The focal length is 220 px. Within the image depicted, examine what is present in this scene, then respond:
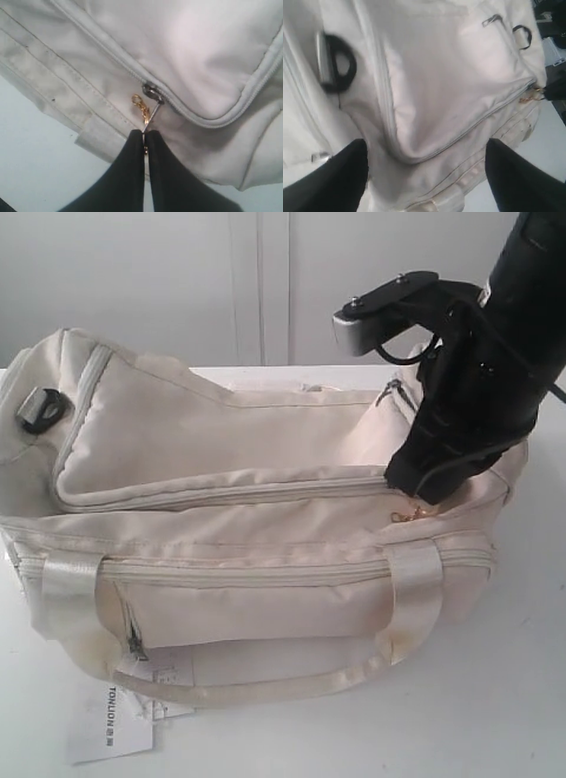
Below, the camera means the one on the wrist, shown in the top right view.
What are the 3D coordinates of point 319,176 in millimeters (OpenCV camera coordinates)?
(-37, 29, 79)

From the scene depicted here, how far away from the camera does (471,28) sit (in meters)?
0.417

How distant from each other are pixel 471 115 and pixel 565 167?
1.685 feet

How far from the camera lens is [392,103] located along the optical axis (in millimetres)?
220

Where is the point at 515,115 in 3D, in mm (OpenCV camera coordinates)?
(149, 30, 355)

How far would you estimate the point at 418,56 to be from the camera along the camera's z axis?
332 mm

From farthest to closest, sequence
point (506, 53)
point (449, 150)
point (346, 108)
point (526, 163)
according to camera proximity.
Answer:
point (506, 53) → point (449, 150) → point (346, 108) → point (526, 163)

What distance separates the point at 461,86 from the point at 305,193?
31.6 cm

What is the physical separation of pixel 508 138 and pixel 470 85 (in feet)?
0.354

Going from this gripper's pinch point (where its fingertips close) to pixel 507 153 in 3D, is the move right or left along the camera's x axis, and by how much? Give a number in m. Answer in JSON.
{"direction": "right", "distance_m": 0.035}

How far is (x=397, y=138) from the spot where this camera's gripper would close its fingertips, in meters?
0.109

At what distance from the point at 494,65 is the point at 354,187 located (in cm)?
35.4

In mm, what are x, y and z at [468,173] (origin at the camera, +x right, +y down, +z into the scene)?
(55, 94, 266)

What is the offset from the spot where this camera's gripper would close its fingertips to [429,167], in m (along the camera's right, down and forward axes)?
(0.005, 0.047, 0.122)

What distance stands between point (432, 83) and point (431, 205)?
0.539 ft

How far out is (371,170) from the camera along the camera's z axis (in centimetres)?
18.4

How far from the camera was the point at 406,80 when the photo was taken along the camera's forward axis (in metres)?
0.233

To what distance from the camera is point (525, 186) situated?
7.7cm

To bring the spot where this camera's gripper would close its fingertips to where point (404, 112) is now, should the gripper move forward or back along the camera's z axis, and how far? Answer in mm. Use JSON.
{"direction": "forward", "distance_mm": 106}

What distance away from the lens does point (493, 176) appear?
0.107 meters

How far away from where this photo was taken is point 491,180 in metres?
0.111

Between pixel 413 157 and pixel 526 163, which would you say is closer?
pixel 526 163

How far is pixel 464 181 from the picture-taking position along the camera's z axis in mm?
259

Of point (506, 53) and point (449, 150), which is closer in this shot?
point (449, 150)

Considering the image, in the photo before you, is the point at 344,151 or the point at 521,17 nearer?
the point at 344,151

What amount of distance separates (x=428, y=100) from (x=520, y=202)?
0.728ft

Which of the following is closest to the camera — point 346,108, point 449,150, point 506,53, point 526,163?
point 526,163
